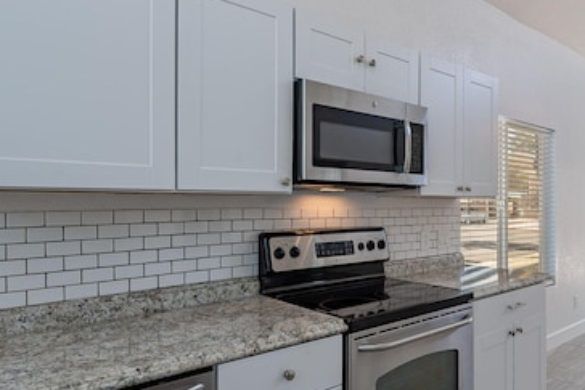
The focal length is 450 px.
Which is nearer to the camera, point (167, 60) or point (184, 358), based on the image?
point (184, 358)

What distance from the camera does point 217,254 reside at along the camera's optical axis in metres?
2.06

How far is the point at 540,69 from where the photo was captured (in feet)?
12.1

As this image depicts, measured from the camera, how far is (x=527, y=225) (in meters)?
3.69

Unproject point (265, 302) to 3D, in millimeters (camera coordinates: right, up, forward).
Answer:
(-96, -457, 1970)

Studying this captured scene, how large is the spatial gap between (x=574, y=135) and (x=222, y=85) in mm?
3835

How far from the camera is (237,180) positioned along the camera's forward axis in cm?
174

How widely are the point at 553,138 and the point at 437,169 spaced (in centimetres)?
220

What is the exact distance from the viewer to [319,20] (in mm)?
1947

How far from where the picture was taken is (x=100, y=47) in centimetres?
150

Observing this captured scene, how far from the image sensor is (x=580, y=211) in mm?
4098

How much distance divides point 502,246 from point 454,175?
54.2 inches

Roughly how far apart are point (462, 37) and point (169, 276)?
98.1 inches

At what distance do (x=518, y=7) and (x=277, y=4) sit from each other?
2.46 m

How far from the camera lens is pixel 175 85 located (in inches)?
63.7

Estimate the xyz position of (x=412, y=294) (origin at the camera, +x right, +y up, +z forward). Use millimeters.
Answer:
(555, -458, 2010)

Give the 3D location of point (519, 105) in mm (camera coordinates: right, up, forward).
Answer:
(1889, 749, 3487)

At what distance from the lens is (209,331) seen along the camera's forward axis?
1.56 meters

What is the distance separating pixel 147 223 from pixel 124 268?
19 cm

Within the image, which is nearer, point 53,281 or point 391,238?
point 53,281

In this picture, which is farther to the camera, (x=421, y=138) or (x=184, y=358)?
(x=421, y=138)

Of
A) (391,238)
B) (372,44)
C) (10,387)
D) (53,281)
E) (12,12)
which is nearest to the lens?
(10,387)

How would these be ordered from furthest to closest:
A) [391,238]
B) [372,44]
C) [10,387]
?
[391,238] → [372,44] → [10,387]
